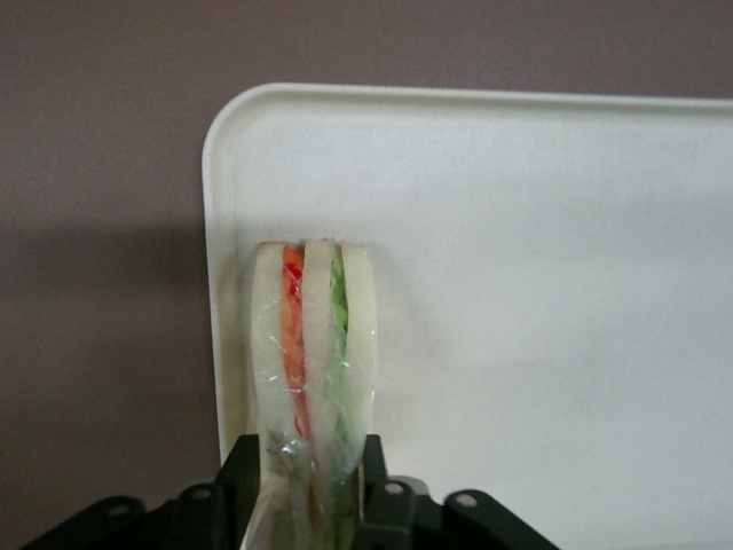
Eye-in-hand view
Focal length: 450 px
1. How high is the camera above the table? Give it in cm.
20.9 centimeters.
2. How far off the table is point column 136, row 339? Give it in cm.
0.0 centimeters.
